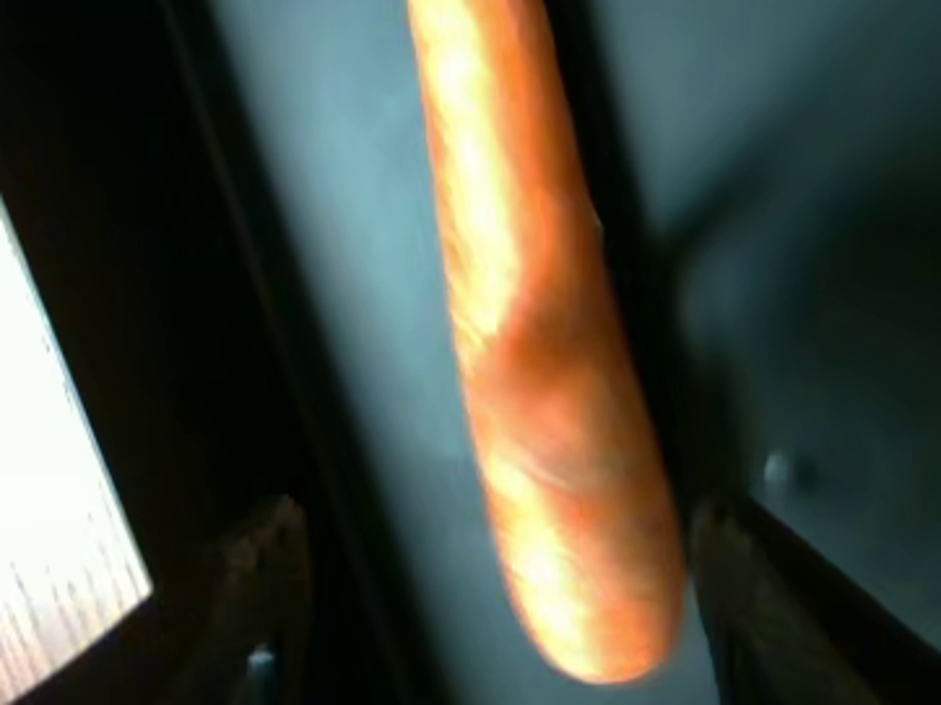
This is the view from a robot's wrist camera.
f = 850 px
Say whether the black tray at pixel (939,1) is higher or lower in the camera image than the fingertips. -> Higher.
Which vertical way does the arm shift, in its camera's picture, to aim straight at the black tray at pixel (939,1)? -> Up.
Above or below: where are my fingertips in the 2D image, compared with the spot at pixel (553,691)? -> Above.
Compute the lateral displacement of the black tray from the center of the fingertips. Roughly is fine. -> Right by 63 millimeters.
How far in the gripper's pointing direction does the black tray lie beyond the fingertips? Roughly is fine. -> About 53 millimeters.
